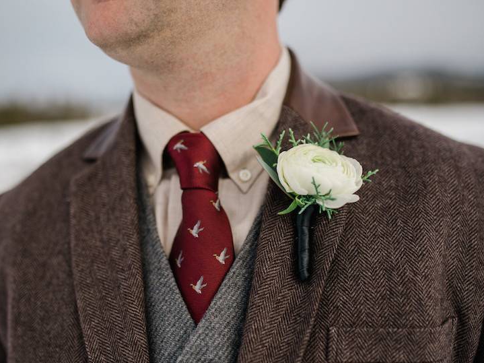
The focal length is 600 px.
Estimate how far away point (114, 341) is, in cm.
46.4
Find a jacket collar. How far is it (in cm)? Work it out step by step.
Pixel: (295, 98)
Edge pixels: (85, 151), (341, 100)
Span in pixels = √((341 − 85)² + (151 − 100)²) = 261 px
Physical span ≈ 23.2 cm
Depth = focal length × physical span / span in pixels = 600 × 23.2 / 261 = 53.3 cm
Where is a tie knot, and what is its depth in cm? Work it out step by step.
Pixel: (195, 160)
Edge pixels: (179, 133), (214, 191)
Span in pixels = √((214 − 179)² + (191 − 133)²) = 68 px
Physical span ≈ 5.8 cm
Depth = focal length × physical span / span in pixels = 600 × 5.8 / 68 = 51.2 cm
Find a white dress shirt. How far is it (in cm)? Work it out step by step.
Pixel: (229, 149)
Edge pixels: (155, 211), (290, 66)
Span in pixels = √((290 − 155)² + (211 − 66)²) = 198 px
Physical span ≈ 17.2 cm
Depth = focal length × physical span / span in pixels = 600 × 17.2 / 198 = 52.1 cm
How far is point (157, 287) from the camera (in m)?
0.485
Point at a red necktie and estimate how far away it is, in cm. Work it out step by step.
Pixel: (199, 223)
Edge pixels: (196, 132), (199, 320)
Span in pixels = √((199 − 196)² + (320 − 132)²) = 188 px
Physical span ≈ 15.4 cm
Depth = focal length × physical span / span in pixels = 600 × 15.4 / 188 = 49.1 cm
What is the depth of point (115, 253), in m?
0.492
